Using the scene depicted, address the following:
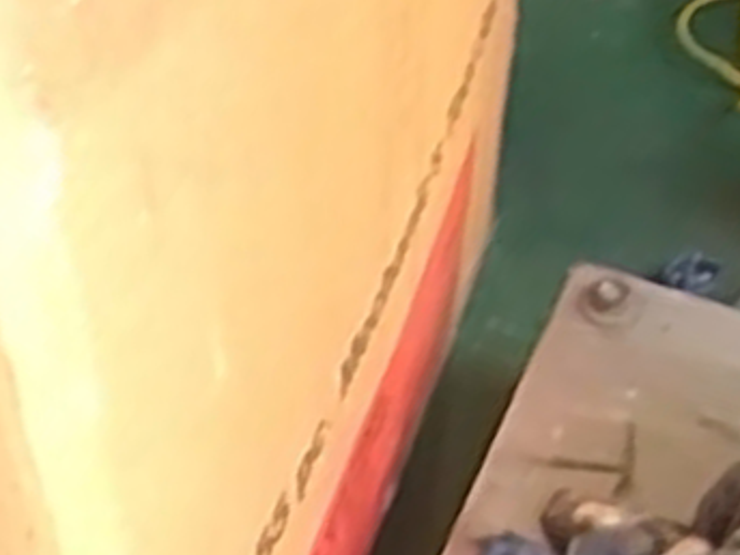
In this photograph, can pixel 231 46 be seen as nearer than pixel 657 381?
Yes

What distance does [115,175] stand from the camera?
334 mm

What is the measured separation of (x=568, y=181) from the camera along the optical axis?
1.081 m

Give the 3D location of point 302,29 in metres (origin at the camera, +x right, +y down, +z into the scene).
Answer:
(-0.018, -0.065, 0.424)

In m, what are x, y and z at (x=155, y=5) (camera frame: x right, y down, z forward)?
(-0.043, -0.055, 0.327)

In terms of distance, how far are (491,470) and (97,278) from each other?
432 mm

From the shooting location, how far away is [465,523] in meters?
0.737

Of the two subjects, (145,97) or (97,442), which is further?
(97,442)

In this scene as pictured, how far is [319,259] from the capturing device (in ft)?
1.676

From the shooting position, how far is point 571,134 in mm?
1091

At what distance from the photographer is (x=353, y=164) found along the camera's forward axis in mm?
520

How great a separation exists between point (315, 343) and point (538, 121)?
0.592m

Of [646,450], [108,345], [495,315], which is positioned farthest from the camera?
[495,315]

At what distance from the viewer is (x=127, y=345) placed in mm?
372

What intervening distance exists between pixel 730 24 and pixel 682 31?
0.108 ft

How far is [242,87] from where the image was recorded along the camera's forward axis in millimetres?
395

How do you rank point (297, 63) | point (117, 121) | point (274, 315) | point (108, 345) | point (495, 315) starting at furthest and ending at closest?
1. point (495, 315)
2. point (274, 315)
3. point (297, 63)
4. point (108, 345)
5. point (117, 121)

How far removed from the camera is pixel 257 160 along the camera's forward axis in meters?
0.421

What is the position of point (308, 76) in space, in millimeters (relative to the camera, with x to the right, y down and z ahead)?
(-17, -55, 441)

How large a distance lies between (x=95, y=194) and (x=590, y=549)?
1.240ft

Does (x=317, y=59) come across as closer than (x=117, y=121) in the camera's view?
No

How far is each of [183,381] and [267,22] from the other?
9.4 centimetres

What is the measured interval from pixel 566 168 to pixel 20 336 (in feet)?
2.577
